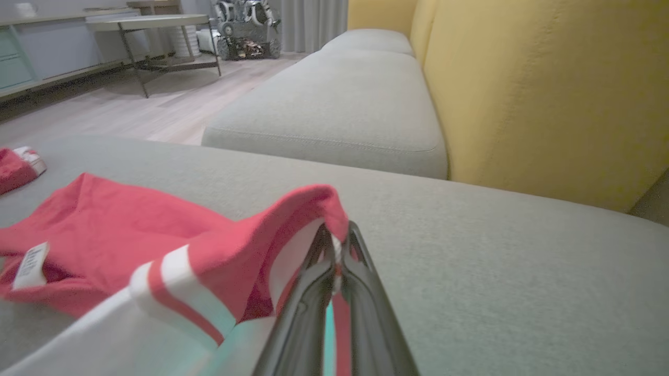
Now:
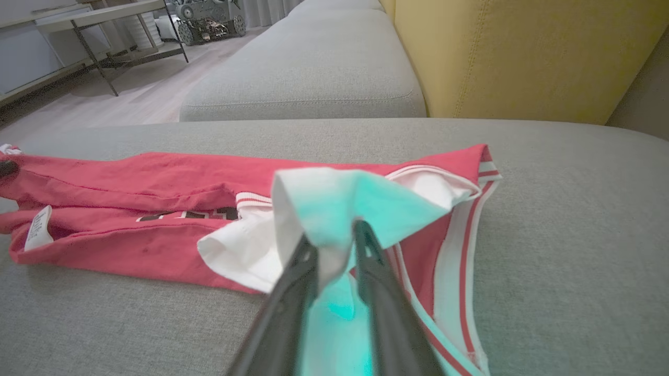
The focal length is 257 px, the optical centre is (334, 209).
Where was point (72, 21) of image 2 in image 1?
[119, 23]
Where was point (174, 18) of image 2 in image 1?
[215, 32]
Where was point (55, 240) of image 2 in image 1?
[47, 283]
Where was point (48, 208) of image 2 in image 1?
[46, 244]
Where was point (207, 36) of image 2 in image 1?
[242, 54]
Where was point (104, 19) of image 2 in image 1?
[149, 26]
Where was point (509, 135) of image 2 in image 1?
[537, 219]
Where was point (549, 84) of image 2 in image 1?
[578, 164]
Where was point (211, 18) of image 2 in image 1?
[249, 38]
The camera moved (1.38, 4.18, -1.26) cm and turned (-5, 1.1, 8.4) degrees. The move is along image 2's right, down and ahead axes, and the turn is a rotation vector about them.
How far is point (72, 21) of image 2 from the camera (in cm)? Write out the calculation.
In image 1: (119, 23)
Lens distortion: too large to triangulate
Estimated depth ≈ 137.5 cm
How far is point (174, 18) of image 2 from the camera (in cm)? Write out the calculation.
In image 1: (215, 32)
Lens distortion: too large to triangulate
Estimated depth ≈ 266.7 cm
